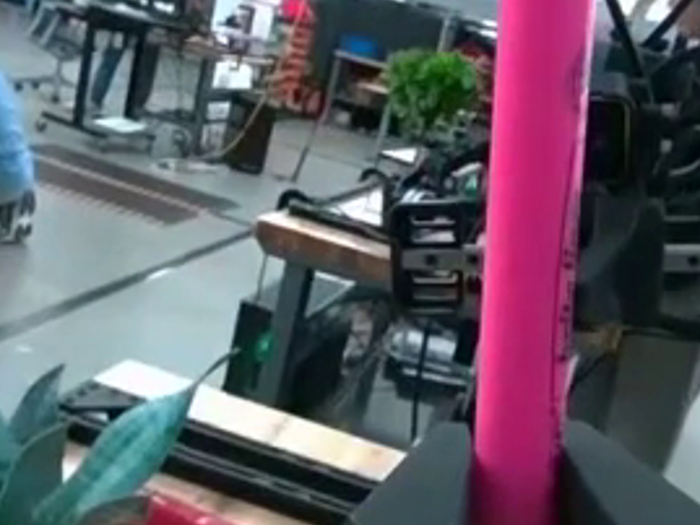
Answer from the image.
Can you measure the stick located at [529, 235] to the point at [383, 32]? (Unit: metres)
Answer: 5.46 m
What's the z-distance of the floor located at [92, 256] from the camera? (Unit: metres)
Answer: 3.99 m
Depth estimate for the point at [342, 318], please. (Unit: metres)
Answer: 2.34 m
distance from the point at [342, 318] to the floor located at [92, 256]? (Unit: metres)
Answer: 2.01 m
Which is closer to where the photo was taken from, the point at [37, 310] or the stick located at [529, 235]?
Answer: the stick located at [529, 235]
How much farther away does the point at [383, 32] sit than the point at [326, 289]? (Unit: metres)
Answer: 3.27 m
